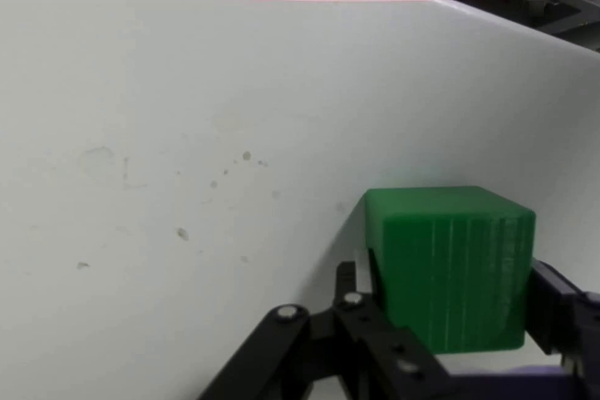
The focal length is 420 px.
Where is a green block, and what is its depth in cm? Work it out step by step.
Pixel: (450, 234)
Opposite edges: (379, 271), (529, 268)
Span in pixels = √((529 − 379)² + (271 − 268)²) = 150 px
Actual span ≈ 5.2 cm
Depth = focal length × actual span ÷ span in pixels = 420 × 5.2 ÷ 150 = 14.6 cm
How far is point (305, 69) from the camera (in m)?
0.16
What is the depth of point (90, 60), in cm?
15.2
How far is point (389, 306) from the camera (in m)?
0.14
